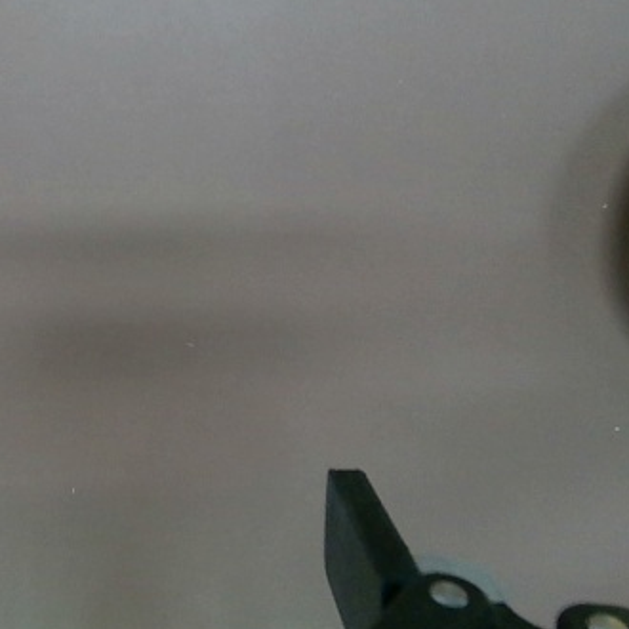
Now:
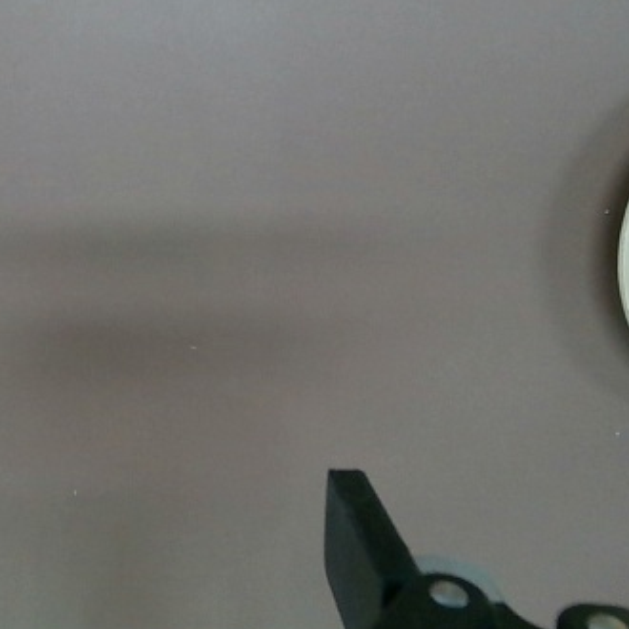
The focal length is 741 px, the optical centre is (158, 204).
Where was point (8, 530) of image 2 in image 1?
[8, 530]
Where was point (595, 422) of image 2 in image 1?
[597, 418]
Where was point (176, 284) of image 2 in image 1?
[174, 282]
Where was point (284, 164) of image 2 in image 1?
[282, 161]
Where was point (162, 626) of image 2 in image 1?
[163, 625]
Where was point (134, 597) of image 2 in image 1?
[134, 596]
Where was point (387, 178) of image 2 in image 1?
[385, 173]
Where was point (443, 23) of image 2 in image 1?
[439, 18]
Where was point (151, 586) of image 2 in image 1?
[151, 585]
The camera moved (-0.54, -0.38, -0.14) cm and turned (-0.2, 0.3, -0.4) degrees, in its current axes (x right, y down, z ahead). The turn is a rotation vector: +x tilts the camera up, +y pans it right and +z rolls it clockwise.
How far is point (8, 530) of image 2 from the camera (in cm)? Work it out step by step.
In image 1: (8, 530)
Lens distortion: small
Corrected for the turn = (8, 530) rotated by (0.2, -0.3, 0.4) degrees = (2, 526)
Shift in x = 2 − 8 = -6 px, too small to triangulate
Depth ≈ 62.9 cm
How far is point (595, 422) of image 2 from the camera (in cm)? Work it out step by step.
In image 1: (597, 418)
Lens distortion: small
Corrected for the turn = (597, 418) rotated by (0.2, -0.3, 0.4) degrees = (590, 418)
Shift in x = 590 − 595 = -5 px, too small to triangulate
Depth ≈ 60.7 cm
